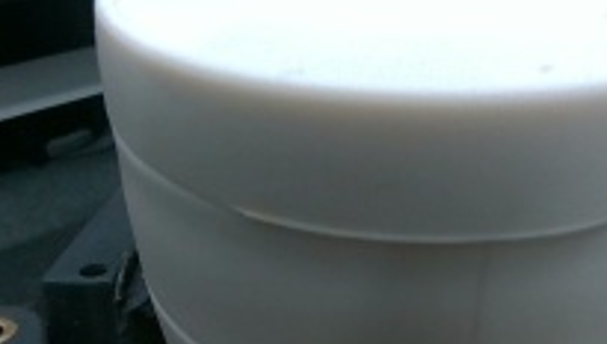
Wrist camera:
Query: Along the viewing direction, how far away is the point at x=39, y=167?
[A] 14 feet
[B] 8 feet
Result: [B] 8 feet
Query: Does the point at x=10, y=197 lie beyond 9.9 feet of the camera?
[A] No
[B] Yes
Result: [A] No
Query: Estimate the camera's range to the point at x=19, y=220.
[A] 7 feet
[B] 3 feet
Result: [A] 7 feet
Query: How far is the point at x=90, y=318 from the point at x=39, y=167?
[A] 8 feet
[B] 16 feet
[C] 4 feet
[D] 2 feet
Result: [A] 8 feet
